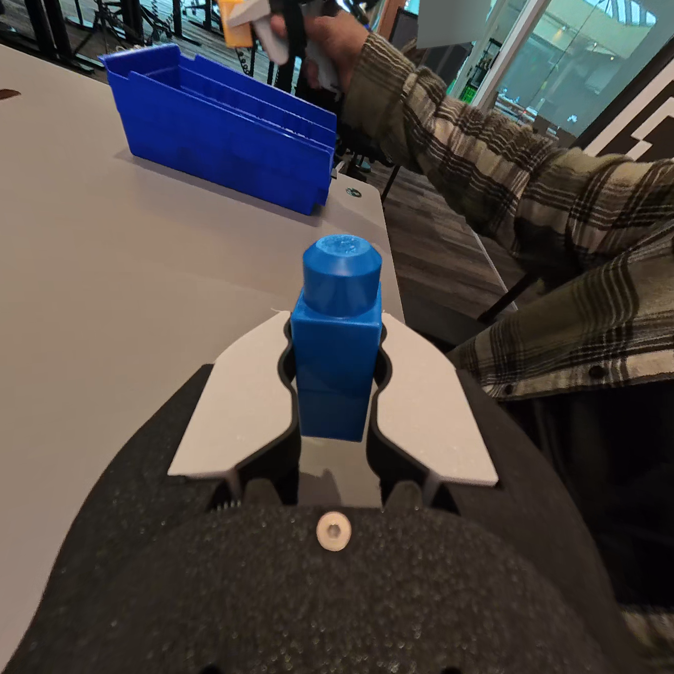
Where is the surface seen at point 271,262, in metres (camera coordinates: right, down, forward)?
(-0.083, -0.094, 0.359)

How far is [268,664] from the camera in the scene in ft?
0.120

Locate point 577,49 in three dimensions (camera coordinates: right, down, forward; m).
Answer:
(2.261, -2.699, 2.653)

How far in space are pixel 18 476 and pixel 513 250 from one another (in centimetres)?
52.9

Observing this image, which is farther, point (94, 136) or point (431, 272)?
point (431, 272)

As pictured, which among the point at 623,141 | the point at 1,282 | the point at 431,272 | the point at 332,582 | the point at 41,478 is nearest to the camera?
the point at 332,582

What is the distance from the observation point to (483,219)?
15.77 inches

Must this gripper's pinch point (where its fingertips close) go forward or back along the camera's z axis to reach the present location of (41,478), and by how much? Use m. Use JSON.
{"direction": "forward", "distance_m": 0.024}

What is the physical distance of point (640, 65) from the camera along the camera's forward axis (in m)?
2.277

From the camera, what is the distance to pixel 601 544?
0.662 ft

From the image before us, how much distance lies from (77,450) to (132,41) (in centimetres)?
424.8

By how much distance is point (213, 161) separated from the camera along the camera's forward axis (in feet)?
1.325

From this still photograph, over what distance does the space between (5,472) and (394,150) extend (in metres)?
0.499

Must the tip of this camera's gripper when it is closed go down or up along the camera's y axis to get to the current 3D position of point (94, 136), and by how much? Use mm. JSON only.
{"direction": "up", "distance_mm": 276}

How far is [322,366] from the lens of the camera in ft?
0.354

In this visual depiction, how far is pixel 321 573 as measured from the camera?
0.044 meters

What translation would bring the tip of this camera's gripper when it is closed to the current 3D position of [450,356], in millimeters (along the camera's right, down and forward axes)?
(172, 40, 283)

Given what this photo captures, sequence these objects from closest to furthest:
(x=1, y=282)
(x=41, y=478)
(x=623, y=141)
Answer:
(x=41, y=478)
(x=1, y=282)
(x=623, y=141)

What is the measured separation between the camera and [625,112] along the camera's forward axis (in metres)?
0.481

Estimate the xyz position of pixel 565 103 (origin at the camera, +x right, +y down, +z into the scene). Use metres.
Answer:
(2.194, -2.245, 2.721)

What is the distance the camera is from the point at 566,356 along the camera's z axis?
27.3 centimetres

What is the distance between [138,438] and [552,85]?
4338 mm

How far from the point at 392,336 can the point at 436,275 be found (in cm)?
209.2

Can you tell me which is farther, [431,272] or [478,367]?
[431,272]

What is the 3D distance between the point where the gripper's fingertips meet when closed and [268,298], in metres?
0.195

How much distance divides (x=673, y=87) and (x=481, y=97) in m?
3.759

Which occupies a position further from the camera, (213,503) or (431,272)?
(431,272)
